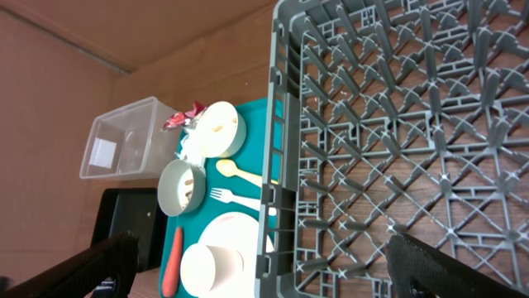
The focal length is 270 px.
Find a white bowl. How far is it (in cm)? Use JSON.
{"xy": [180, 172], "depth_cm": 61.2}
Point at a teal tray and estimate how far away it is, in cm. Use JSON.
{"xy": [193, 220], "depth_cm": 57.4}
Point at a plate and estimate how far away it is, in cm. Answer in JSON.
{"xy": [230, 232], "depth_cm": 49.8}
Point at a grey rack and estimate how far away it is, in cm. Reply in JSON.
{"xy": [399, 96], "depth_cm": 39.3}
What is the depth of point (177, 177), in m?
0.616
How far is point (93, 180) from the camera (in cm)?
89.9
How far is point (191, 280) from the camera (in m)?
0.416
